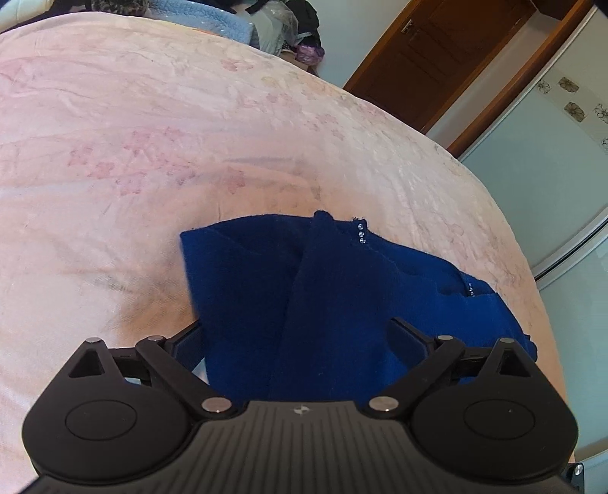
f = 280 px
Q: Check the photo: how much farther is the wooden door at (436, 50) than the pink bed at (151, 133) in centimetres? Number only.
A: 148.5
Q: Which has the lower depth value, the blue sweater at (304, 296) or the point at (131, 38)?
A: blue sweater at (304, 296)
Q: Estimate the distance from the camera to the point at (507, 239). (Unit: centimetres) Number only.
A: 57.1
Q: Give me the direct distance from the pink bed at (151, 133) to the wooden door at (436, 50). (Unit: centimetres) Number only.
A: 247.5
Q: Camera-to-point at (540, 326) range in centimetres? Number only.
A: 43.2
Q: How far is the point at (100, 455) from where the picture was taken in centimetres? Number only.
A: 3.6
Q: Could you work out the distance between the blue sweater at (304, 296) and the point at (224, 128) in centimetres? Number only.
A: 18.9
Q: For the log: distance between the point at (507, 239) and the point at (280, 19) in centimetres? Number only.
A: 163.1
